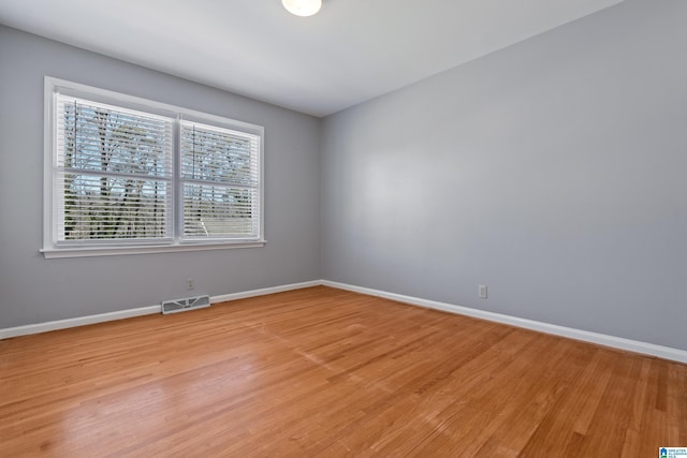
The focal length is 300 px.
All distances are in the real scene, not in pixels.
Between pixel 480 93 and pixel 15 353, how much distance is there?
15.4ft

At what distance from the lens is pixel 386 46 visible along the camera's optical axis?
9.73 feet

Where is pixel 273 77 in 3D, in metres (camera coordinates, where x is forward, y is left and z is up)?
(3.58, 0.84, 1.81)

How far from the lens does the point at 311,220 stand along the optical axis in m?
4.93

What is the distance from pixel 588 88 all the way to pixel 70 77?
471cm

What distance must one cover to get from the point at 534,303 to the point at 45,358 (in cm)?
403

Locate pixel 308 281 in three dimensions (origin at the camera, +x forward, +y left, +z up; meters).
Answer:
(4.87, 0.57, -0.85)

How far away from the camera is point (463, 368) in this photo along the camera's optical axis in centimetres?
205

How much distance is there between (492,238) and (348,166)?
2.34m

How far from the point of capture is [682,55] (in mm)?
2145

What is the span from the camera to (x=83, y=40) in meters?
2.82

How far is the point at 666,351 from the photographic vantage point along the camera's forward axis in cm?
218

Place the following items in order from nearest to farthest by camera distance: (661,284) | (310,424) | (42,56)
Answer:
(310,424) < (661,284) < (42,56)

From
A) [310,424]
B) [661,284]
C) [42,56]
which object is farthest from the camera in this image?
[42,56]

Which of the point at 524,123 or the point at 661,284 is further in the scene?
the point at 524,123

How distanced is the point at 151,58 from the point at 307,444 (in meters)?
3.77

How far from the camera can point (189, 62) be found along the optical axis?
3227mm

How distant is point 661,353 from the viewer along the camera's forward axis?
2.19m

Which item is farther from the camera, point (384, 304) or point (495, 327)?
point (384, 304)

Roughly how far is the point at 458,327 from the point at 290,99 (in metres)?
3.60

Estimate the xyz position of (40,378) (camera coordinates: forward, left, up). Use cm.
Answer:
(193, 195, -96)

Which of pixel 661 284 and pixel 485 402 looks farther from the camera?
pixel 661 284

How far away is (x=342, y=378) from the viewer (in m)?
1.93
